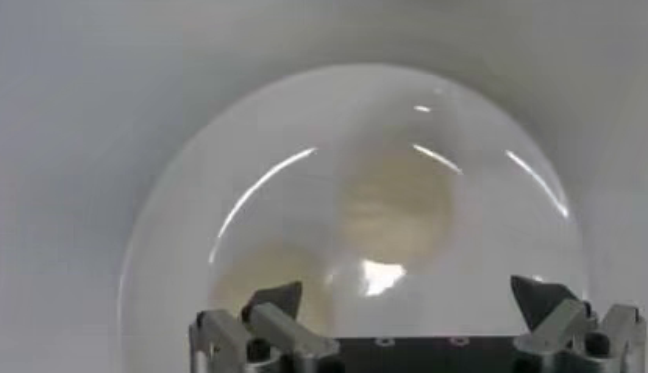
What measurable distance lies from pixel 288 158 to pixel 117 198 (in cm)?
11.0

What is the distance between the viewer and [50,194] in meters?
0.34

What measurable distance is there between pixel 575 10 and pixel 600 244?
0.18 m

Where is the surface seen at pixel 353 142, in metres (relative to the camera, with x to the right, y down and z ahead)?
(0.021, -0.029, 0.345)

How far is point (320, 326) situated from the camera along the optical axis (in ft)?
1.17

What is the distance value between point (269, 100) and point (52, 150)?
13.8 cm

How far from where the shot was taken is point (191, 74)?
343 millimetres

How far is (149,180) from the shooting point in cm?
34.5

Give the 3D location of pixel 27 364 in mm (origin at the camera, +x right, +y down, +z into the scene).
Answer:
(-182, 110, 344)

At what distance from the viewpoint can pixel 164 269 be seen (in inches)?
13.22

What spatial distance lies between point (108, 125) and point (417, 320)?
24.3cm

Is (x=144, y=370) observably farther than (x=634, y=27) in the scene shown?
No

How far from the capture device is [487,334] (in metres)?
0.36

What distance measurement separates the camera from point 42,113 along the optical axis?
1.106 ft

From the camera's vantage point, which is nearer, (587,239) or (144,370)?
(144,370)

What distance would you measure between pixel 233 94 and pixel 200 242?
0.10 meters

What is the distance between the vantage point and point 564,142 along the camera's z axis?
37.1cm

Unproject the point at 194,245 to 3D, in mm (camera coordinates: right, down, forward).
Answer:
(-81, 37, 339)

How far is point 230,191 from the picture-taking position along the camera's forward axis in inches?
13.35

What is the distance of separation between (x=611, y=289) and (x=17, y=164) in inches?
16.74
